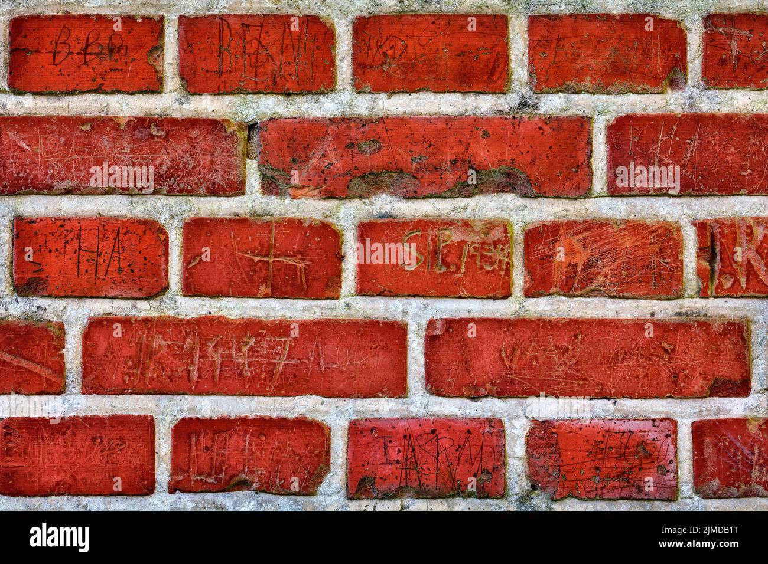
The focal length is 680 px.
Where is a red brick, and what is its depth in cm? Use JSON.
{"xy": [425, 157], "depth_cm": 47.0}
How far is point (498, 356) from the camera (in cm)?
47.1
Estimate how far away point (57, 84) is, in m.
0.472
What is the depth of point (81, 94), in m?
0.474
